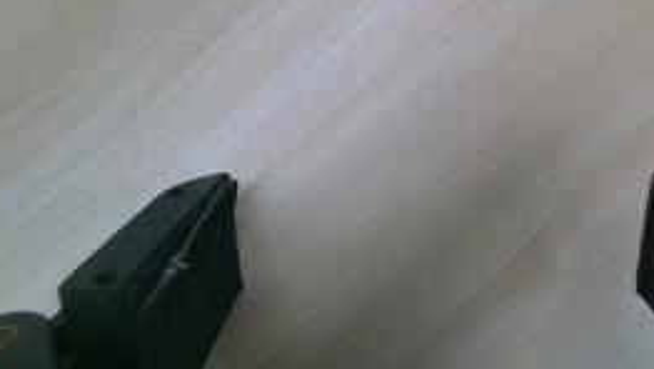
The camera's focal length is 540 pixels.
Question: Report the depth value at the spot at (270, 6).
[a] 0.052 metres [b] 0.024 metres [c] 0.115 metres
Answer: [c] 0.115 metres

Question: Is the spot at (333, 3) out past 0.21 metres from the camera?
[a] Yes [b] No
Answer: [b] No

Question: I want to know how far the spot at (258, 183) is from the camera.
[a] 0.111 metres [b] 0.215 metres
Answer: [a] 0.111 metres

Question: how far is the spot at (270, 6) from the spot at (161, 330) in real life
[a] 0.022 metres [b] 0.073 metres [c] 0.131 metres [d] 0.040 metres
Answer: [b] 0.073 metres

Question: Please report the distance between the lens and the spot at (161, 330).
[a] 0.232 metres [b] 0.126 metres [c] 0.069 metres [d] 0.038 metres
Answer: [c] 0.069 metres

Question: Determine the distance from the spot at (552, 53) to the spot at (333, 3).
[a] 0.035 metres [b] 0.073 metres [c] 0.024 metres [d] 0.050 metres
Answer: [d] 0.050 metres

